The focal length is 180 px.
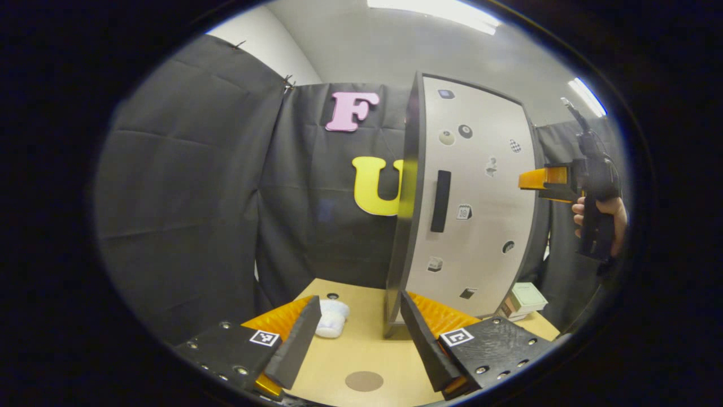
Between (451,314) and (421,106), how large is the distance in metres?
0.504

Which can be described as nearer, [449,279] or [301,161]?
[449,279]

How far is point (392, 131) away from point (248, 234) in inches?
41.18

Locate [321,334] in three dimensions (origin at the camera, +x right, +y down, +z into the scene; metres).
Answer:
(-0.134, 0.508, 0.472)

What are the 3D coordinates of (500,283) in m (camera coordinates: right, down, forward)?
(0.441, 0.271, 0.388)

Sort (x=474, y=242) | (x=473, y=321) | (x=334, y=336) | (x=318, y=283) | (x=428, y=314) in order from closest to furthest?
(x=473, y=321) < (x=428, y=314) < (x=474, y=242) < (x=334, y=336) < (x=318, y=283)

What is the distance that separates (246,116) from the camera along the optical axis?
751 mm

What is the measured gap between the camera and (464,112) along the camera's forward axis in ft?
1.222

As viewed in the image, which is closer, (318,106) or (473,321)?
(473,321)

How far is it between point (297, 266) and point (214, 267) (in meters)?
0.500

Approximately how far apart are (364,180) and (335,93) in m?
0.716

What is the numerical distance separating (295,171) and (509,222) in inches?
40.07

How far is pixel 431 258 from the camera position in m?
0.413

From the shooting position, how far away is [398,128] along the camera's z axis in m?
0.943

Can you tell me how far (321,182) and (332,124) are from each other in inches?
16.17

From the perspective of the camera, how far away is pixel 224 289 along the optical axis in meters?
0.649

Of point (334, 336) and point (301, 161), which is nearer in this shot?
point (334, 336)

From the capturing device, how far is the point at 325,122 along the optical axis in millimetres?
976

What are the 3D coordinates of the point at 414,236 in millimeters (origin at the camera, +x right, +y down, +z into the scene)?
(135, 80, 422)

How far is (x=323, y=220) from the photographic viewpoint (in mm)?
965

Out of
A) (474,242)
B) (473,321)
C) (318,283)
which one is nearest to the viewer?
(473,321)

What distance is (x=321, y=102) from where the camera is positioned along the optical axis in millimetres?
971

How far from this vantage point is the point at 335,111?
3.180 feet
